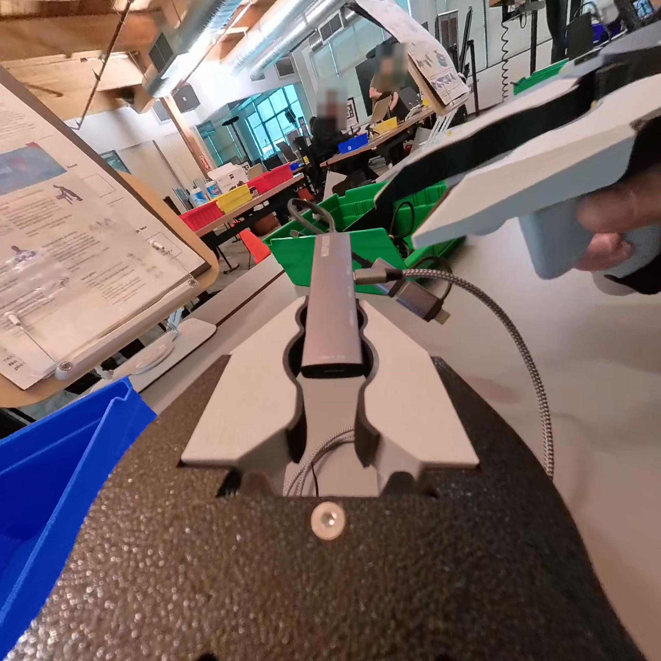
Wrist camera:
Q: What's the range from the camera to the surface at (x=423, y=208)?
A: 0.472 m from the camera.
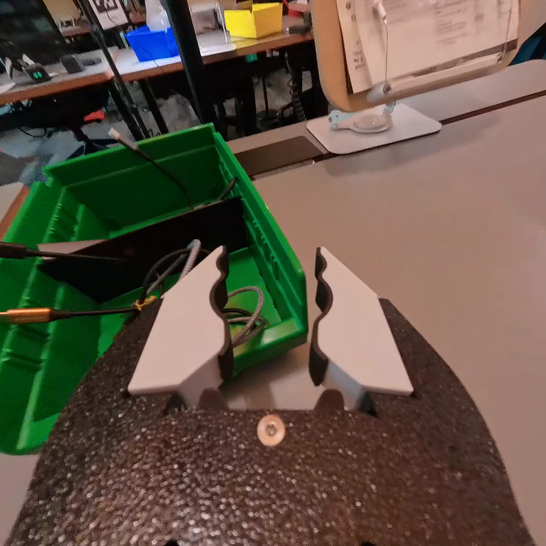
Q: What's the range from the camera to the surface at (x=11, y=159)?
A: 1.783 m from the camera.
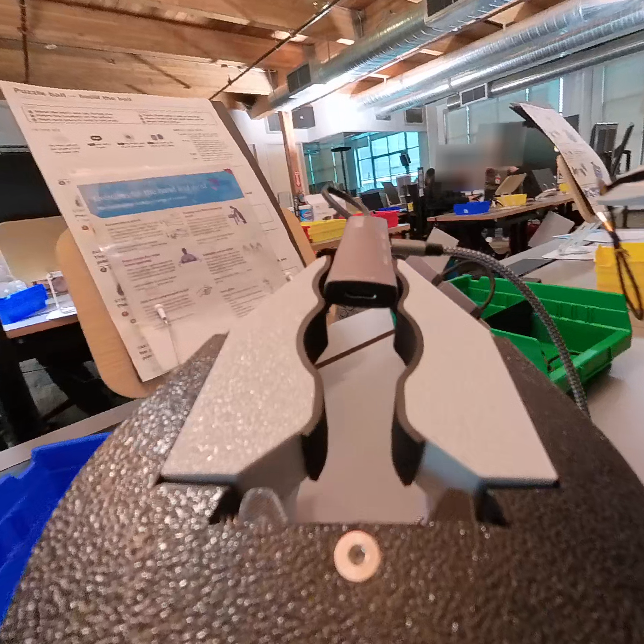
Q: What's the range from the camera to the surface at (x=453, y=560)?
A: 0.050 m from the camera.
